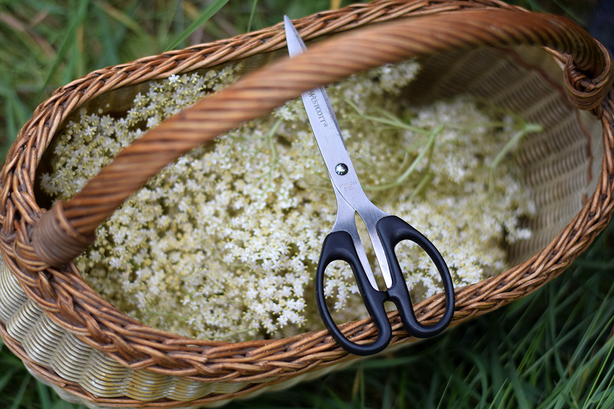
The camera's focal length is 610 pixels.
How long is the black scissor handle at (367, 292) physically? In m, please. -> 0.072
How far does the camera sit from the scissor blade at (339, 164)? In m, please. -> 0.378
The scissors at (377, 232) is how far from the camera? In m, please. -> 0.369
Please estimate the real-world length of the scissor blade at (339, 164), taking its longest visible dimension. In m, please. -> 0.179
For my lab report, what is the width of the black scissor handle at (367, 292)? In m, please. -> 0.038
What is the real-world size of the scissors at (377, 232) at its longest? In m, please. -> 0.203
